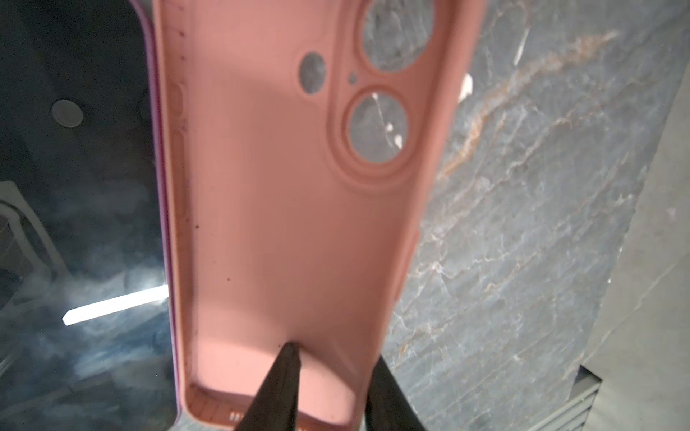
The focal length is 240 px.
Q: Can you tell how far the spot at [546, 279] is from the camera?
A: Roughly 186 millimetres.
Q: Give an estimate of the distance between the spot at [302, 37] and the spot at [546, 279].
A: Somewhere around 229 millimetres.
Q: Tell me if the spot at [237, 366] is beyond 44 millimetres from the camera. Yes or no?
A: yes
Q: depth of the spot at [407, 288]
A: That's 136 millimetres.
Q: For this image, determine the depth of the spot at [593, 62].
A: About 132 millimetres from the camera.
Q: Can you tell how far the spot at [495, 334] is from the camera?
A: The camera is 184 millimetres from the spot at [495, 334].
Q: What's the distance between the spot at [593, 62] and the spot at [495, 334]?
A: I'd say 172 millimetres.
